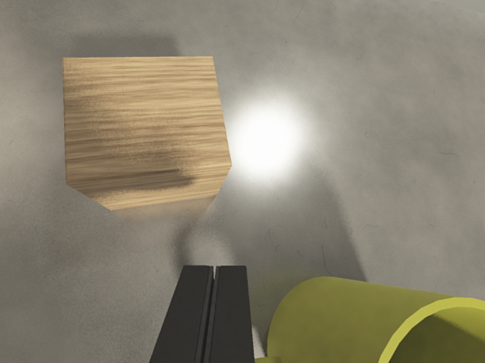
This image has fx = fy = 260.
- Is the gripper's aim off pixel (230,95) by no more than 2 centimeters? Answer in JSON.
- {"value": false}
- up/down in my cam frame to face the block
Answer in JSON.
- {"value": "up"}
- is the block more right than the gripper fingers
Answer in JSON.
- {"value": false}
- Is the pointing axis of your fingers within 4 centimeters of pixel (256,286)? Answer in JSON.
- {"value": false}
- Give the along-axis distance from the fingertip plane to the block. I need it in cm. Answer in JSON.
- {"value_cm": 4.9}
- How close are the fingertips to pixel (223,257), distance-wise (cm)? Answer in JSON.
- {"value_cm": 8.7}
